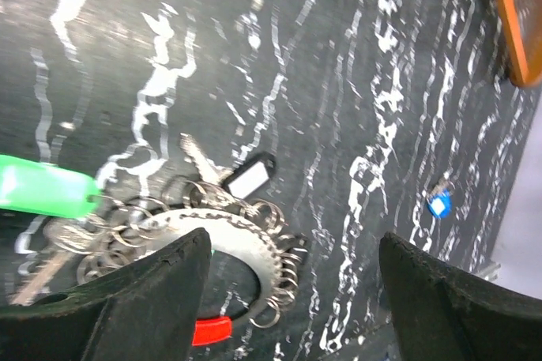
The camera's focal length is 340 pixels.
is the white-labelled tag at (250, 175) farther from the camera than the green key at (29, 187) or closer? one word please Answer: Farther
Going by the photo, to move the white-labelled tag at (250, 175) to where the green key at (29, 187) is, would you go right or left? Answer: Left
